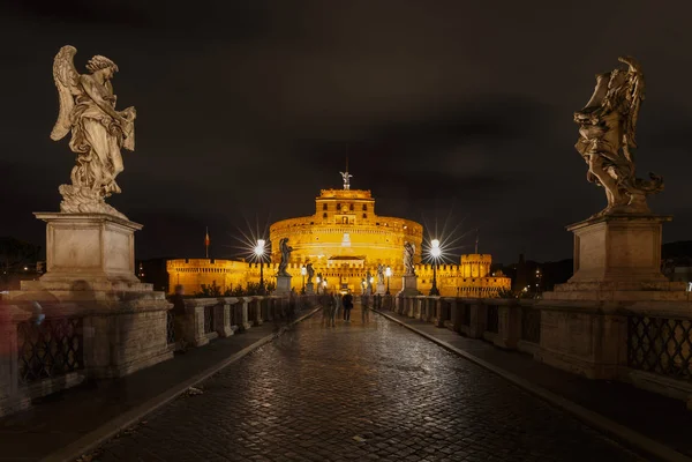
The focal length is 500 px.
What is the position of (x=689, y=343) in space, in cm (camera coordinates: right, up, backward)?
(425, -139, -615)

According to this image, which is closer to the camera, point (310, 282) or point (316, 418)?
point (316, 418)

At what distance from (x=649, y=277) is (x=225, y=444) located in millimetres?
6650

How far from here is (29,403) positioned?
5898mm

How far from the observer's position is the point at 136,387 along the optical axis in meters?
7.00

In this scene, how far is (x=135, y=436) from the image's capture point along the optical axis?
5105 mm

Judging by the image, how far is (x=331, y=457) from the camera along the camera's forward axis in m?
4.51

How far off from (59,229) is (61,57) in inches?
112

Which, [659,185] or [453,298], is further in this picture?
[453,298]

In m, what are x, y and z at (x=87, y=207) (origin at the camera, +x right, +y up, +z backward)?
(-4.18, 0.38, -8.02)

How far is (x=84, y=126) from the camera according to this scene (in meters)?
8.28

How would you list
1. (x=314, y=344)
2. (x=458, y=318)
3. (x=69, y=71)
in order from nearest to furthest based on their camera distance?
1. (x=69, y=71)
2. (x=314, y=344)
3. (x=458, y=318)

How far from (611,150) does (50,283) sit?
369 inches

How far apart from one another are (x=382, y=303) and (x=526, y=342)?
30.8 metres

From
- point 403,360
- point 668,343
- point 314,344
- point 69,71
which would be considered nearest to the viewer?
point 668,343

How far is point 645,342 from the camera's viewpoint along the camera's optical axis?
7.39 meters

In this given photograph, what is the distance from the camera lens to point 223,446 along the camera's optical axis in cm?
482

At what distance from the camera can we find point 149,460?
14.6ft

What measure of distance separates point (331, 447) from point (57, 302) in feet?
16.3

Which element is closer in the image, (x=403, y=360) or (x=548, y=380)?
(x=548, y=380)

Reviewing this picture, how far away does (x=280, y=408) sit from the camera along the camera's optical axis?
625 centimetres

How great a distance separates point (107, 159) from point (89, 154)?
0.96 feet

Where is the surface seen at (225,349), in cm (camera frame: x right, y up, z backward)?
(-279, -274, -1151)
